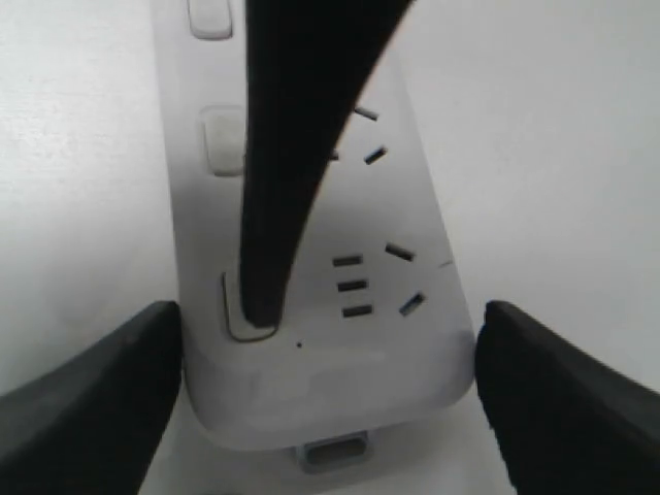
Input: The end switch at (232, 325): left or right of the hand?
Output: Left
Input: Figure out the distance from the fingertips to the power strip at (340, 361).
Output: 7 mm
